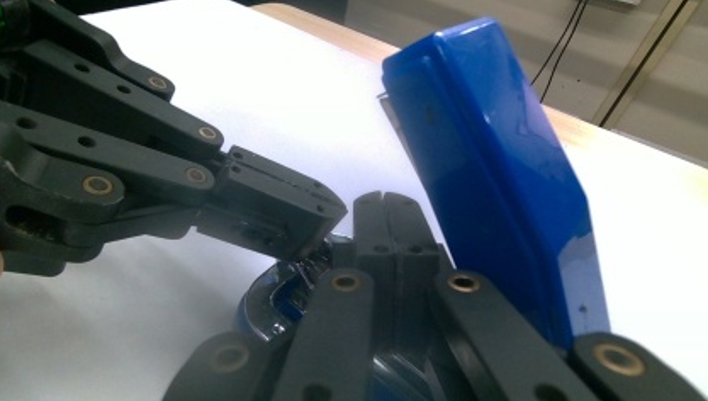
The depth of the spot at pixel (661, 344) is 15 cm.
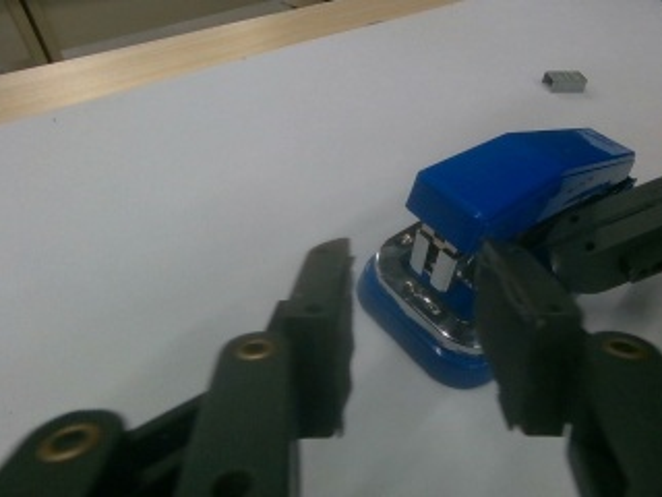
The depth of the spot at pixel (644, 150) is 23 cm.
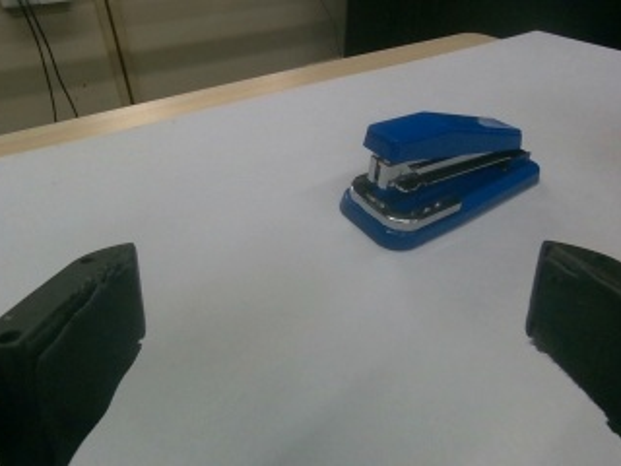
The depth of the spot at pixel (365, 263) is 22 cm.
